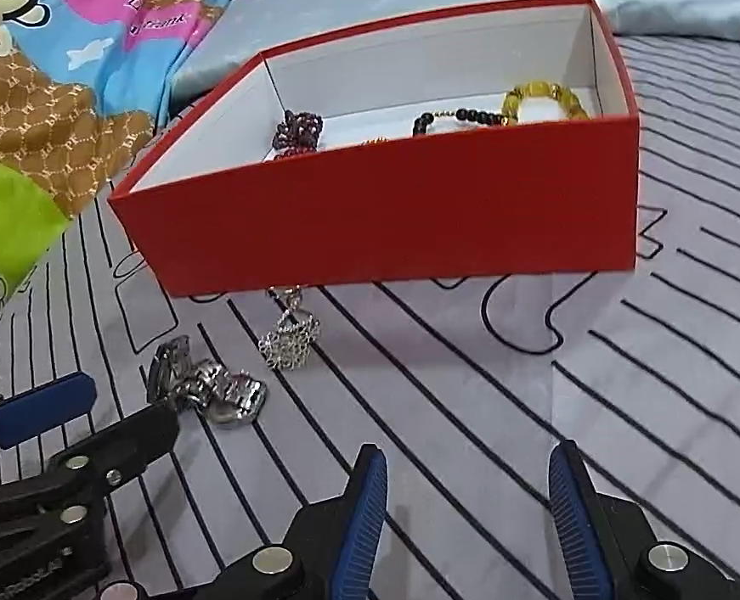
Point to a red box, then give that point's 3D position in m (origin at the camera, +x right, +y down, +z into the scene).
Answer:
[396,227], at (0.010, -0.027, 0.198)

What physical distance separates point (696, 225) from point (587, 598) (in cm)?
17.7

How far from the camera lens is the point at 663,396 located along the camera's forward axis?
0.474 ft

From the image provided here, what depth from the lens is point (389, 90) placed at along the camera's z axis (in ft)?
1.124

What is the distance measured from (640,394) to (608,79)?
0.151 m

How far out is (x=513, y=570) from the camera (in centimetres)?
12.6

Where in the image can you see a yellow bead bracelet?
(543, 98)

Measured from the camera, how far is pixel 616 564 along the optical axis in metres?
0.068

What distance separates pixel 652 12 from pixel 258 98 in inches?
12.08

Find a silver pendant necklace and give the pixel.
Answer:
(290, 338)

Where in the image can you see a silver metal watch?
(207, 384)

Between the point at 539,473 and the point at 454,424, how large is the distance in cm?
3.4

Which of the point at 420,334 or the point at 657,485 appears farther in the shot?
the point at 420,334

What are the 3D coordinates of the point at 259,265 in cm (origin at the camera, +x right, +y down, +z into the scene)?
(-5.0, -1.6, 23.3)

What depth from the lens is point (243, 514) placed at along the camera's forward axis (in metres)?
0.168

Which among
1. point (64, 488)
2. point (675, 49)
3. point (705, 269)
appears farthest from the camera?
point (675, 49)

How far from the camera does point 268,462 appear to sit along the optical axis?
0.179 metres

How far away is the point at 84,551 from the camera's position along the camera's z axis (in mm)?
110

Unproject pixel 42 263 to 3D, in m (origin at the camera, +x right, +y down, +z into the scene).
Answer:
(-0.275, -0.033, 0.376)

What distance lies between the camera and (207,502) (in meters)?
0.175

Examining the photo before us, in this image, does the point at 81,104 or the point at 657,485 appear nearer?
the point at 657,485
